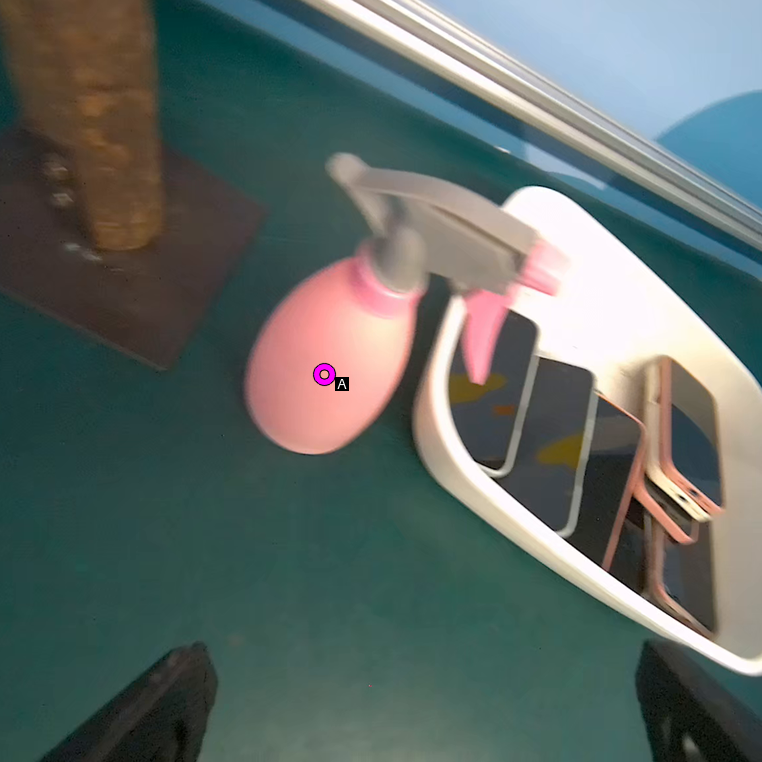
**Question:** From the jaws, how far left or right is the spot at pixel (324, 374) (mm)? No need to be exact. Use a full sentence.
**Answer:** To line the gripper up with the spot at pixel (324, 374), it needs to move 51 mm left.

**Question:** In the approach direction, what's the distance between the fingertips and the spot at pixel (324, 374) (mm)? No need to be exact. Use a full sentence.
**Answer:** Along where the gripper points, the separation between its tips and the spot at pixel (324, 374) is 136 mm.

